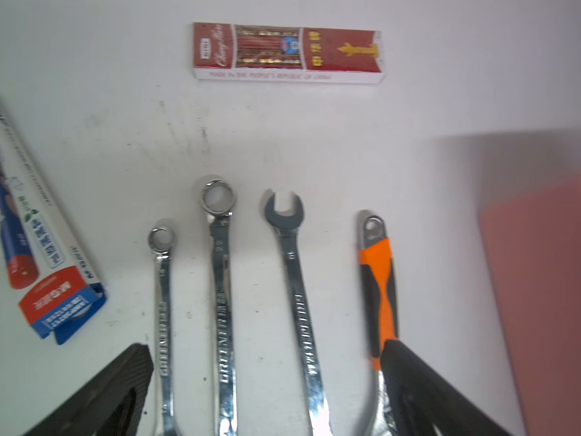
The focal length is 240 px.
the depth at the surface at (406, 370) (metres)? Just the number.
0.084
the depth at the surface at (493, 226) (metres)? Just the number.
0.246
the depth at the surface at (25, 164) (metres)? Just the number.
0.185
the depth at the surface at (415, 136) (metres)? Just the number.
0.267
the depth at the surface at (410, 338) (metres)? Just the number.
0.229
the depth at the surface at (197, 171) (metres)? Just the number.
0.220
